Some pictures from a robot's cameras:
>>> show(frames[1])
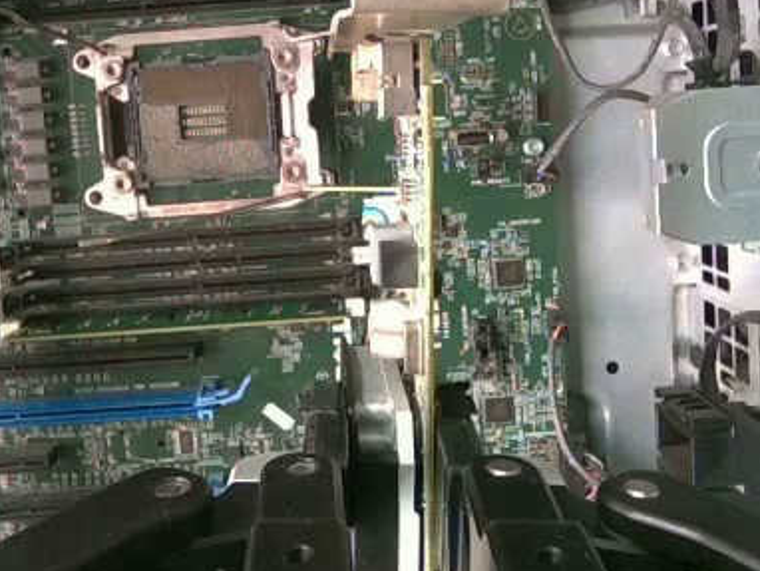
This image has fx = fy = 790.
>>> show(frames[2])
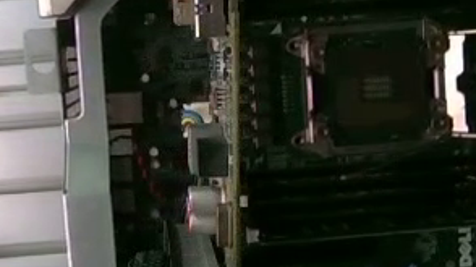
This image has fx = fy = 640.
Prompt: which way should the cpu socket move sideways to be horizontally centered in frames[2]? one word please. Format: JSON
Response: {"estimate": "left"}

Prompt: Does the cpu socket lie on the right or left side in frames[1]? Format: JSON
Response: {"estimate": "left"}

